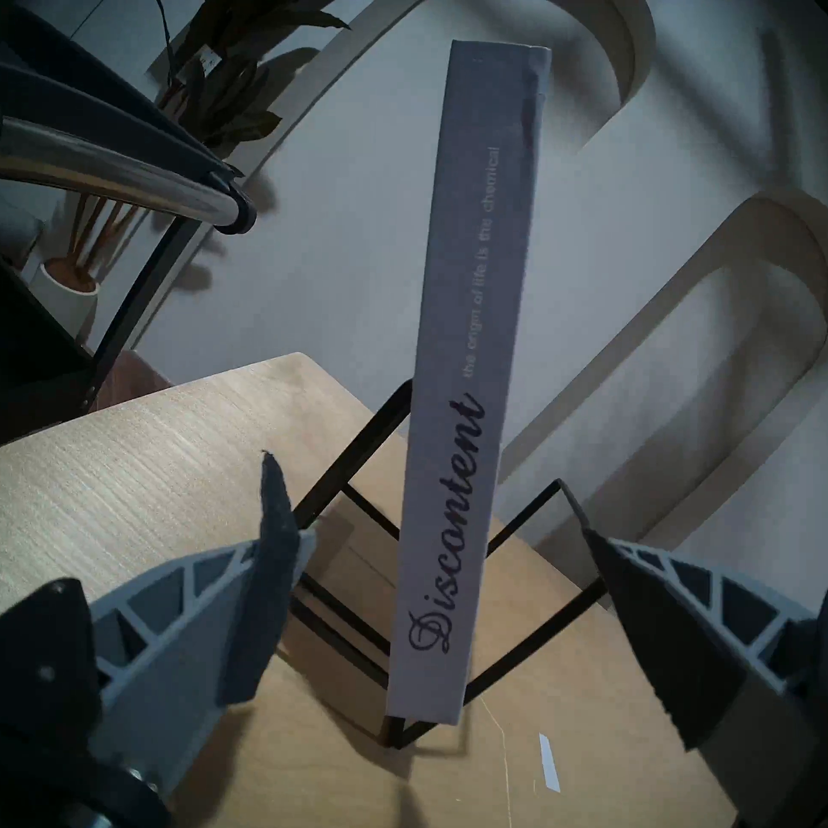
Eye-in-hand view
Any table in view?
Yes
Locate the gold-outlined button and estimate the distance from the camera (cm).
No gold-outlined button in view
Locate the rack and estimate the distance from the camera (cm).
(368, 442), 16 centimeters
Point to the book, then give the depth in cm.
(467, 377), 12 centimeters
